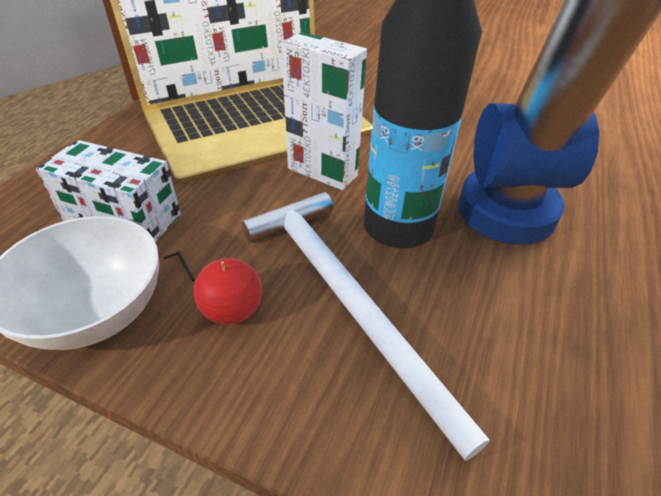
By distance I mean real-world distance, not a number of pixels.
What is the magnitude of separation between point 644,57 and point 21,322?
119.0 cm

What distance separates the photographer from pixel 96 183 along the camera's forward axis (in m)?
0.48

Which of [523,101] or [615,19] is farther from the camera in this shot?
[523,101]

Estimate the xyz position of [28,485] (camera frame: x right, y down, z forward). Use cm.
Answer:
(-77.2, 60.8, 116.5)

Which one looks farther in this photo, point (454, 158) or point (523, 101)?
point (454, 158)

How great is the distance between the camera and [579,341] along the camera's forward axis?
446 millimetres

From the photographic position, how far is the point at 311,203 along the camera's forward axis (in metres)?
0.55

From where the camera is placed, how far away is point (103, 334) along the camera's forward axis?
39.4 centimetres

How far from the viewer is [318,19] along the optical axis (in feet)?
3.58

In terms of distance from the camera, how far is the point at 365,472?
0.35m

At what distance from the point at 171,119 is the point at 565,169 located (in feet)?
1.84

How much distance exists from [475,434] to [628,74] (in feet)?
2.86

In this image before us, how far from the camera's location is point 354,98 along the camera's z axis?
1.764 feet

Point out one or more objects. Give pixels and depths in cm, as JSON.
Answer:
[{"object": "laptop", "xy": [213, 78], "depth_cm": 75.5}, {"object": "box", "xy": [323, 107], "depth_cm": 54.6}, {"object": "bowl", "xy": [76, 282], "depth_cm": 47.9}]

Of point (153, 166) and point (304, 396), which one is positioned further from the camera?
point (153, 166)

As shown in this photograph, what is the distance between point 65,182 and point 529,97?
49.2cm

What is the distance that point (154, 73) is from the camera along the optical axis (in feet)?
2.33

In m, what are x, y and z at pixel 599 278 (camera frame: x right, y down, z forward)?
(0.299, 0.034, 0.507)
